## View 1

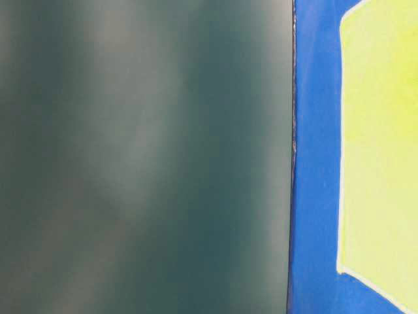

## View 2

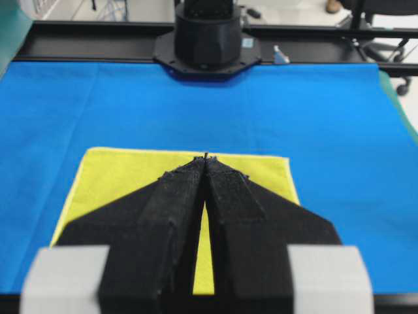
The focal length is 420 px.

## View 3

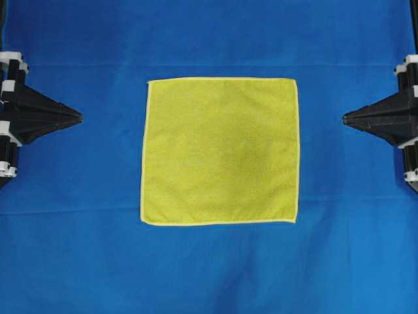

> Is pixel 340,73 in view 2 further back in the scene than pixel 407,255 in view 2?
yes
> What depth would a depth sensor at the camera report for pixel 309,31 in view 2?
roughly 82.6 cm
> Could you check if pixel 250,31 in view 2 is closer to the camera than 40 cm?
no
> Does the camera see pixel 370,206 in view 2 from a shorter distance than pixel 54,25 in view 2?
yes
